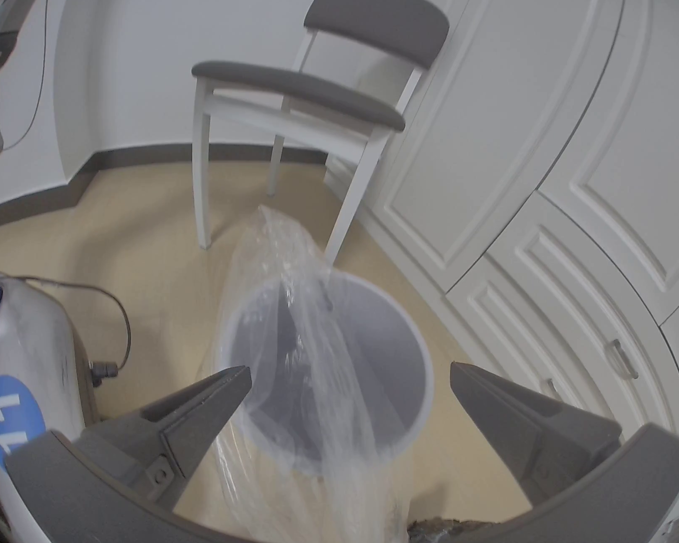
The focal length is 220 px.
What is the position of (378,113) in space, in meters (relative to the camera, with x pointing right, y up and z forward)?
(0.051, 0.208, 0.241)

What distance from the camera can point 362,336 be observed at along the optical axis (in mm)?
318

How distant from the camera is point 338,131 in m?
0.290

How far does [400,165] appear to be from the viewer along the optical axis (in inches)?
24.85

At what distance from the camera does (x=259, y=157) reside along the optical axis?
3.262 ft

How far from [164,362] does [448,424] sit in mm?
613

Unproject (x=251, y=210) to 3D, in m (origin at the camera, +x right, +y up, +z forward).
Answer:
(-0.310, 0.210, 0.715)

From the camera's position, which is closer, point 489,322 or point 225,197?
point 489,322

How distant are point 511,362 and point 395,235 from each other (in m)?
0.511

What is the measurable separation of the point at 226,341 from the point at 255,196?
739mm

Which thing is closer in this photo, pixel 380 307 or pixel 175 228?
pixel 380 307

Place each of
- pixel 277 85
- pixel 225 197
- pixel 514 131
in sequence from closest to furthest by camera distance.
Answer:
pixel 277 85, pixel 514 131, pixel 225 197

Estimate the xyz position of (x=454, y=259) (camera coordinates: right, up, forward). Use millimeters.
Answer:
(313, 30, 546)

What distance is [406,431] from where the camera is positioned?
0.177 metres

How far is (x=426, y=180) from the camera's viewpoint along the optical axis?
0.567m

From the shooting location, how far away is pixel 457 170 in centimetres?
48.2

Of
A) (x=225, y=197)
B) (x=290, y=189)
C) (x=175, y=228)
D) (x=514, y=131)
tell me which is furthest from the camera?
(x=290, y=189)

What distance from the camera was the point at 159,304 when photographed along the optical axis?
0.396m

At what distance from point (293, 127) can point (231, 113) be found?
122mm

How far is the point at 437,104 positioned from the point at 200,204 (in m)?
0.672

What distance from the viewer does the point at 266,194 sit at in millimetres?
816

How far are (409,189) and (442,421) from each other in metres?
0.634
